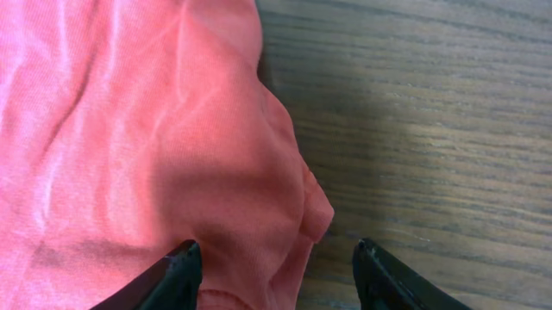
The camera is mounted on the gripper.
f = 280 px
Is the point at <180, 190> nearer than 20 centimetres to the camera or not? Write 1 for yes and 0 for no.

1

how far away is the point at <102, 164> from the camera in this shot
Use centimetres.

~10.0 centimetres.

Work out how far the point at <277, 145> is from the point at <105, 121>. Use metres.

~0.064 metres.

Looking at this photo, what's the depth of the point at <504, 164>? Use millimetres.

~127 millimetres.

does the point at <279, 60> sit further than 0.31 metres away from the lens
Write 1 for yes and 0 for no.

0

